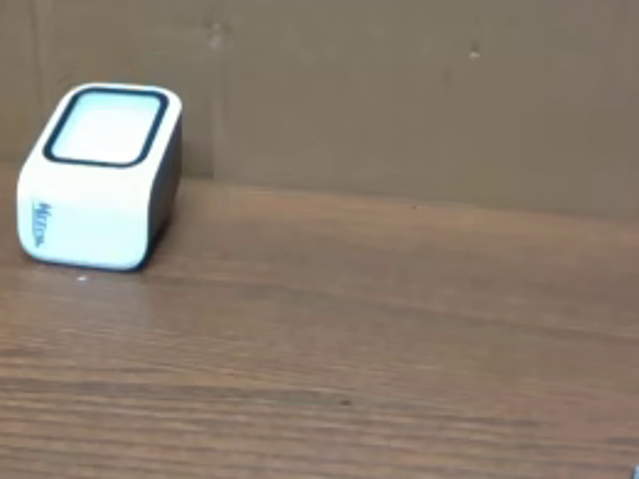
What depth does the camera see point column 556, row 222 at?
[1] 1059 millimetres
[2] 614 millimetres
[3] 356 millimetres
2
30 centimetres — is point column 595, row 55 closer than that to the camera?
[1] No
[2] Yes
1
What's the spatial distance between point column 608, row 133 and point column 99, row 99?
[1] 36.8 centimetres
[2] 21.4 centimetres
1
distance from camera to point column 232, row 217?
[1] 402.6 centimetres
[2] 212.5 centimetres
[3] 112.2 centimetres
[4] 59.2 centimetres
4
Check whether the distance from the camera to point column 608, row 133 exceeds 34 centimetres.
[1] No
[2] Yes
2
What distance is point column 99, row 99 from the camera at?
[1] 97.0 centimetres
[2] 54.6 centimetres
2
